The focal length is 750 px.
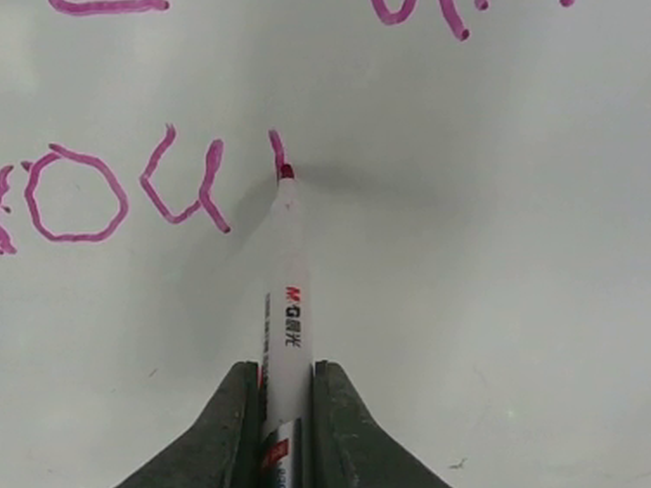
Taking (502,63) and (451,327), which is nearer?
(502,63)

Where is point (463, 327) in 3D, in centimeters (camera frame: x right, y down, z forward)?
(3.9, 2.4, 21.7)

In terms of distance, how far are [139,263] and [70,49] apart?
0.199 ft

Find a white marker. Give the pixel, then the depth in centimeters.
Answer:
(284,282), 15.3 centimeters

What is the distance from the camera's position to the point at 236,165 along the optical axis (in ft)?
0.595

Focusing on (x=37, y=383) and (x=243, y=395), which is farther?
(x=37, y=383)

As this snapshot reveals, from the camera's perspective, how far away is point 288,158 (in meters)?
0.181

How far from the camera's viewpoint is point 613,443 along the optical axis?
25.1 cm

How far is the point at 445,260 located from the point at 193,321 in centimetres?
7.3

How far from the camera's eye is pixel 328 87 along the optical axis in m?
0.170

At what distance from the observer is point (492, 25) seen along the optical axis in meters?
0.162

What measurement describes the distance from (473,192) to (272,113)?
53 mm

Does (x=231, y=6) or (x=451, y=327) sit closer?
(x=231, y=6)

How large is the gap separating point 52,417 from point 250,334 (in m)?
0.079

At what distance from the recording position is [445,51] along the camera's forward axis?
0.165 m

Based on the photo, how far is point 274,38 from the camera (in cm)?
16.3

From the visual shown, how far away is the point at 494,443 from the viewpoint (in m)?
0.249

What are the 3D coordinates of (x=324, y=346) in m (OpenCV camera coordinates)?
(-0.001, 0.031, 0.220)
